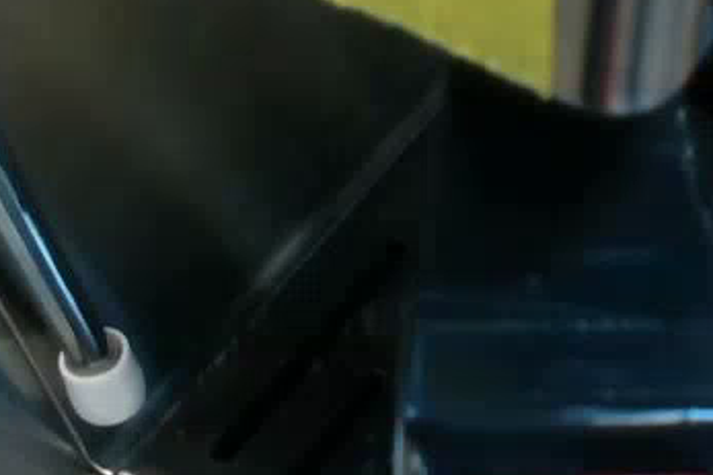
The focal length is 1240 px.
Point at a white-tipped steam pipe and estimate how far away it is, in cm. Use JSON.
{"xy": [101, 377], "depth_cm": 22.2}
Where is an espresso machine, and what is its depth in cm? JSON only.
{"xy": [171, 149], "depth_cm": 22.7}
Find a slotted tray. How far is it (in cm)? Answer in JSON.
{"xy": [303, 424], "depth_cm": 25.7}
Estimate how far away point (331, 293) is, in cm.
27.8
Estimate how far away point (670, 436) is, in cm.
8.2
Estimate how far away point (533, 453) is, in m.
0.08
